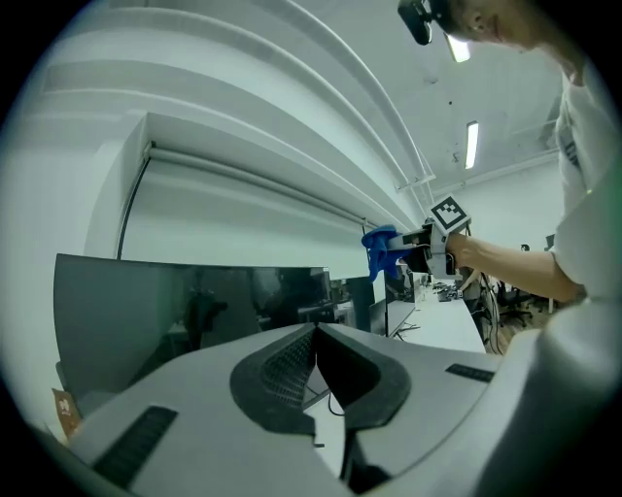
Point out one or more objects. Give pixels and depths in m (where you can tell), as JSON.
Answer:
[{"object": "monitor", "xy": [175, 312]}, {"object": "cloth", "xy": [381, 249], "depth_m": 0.318}]

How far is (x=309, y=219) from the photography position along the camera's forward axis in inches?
40.63

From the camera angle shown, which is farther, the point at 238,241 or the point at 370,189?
the point at 370,189

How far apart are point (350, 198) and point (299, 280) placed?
99.4 cm

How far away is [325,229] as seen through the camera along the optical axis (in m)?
1.127

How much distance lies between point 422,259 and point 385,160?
1109 millimetres

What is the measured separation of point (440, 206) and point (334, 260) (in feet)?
3.017

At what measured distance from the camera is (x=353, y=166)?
1.064 meters

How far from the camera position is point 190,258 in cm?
49.9

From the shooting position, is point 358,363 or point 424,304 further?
point 424,304

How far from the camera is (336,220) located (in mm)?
1265

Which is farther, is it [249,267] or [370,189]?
[370,189]

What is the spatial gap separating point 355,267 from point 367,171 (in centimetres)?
89.5

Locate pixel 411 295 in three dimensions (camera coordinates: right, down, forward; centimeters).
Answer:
(77.0, 36.1, 99.6)

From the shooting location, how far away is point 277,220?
84.3 centimetres

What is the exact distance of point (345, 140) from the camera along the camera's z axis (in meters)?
1.020

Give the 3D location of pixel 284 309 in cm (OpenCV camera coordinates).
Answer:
(-6.6, 13.8, 32.1)

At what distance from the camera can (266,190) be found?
83.1 centimetres
